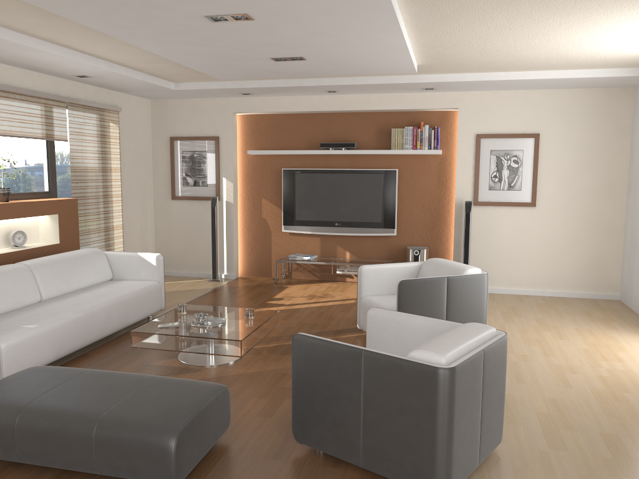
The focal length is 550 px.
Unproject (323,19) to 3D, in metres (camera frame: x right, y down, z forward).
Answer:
(0.03, -1.45, 3.65)

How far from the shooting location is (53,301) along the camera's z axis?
4837 mm

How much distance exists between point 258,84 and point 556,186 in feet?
12.5

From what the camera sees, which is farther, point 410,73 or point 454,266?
point 410,73

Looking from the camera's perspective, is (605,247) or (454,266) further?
(605,247)

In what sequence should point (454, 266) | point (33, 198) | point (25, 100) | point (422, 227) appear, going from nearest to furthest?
point (454, 266) → point (25, 100) → point (33, 198) → point (422, 227)

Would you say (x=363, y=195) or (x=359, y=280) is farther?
(x=363, y=195)

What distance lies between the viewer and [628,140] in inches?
255

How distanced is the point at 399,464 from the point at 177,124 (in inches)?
247

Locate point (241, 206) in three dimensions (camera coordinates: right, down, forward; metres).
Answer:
(-1.13, -0.47, 7.95)

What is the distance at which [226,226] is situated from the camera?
7.77 m

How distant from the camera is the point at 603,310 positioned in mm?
6173

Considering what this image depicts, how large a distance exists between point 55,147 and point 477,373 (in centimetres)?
555

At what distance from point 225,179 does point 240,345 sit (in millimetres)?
4091

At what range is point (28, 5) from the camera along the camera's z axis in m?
3.67

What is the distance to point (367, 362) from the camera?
105 inches

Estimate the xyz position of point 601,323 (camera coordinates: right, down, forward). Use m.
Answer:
(2.87, 0.85, 5.63)

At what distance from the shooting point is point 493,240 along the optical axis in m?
6.96

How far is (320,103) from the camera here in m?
7.26

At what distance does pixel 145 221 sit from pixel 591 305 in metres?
5.86

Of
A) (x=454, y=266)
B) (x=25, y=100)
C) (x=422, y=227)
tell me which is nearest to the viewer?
(x=454, y=266)

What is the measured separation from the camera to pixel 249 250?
26.3 feet

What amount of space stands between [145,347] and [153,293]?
1438 mm
